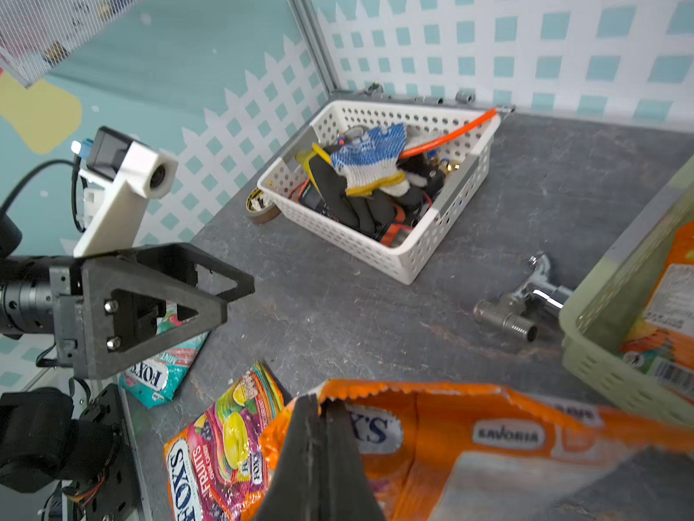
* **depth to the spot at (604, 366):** 0.22 m
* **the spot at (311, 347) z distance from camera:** 0.38 m
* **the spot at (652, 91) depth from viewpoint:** 0.39 m
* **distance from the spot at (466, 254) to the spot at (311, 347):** 0.22 m
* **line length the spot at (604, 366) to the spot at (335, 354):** 0.24 m
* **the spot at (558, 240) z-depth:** 0.35 m
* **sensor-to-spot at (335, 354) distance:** 0.36 m
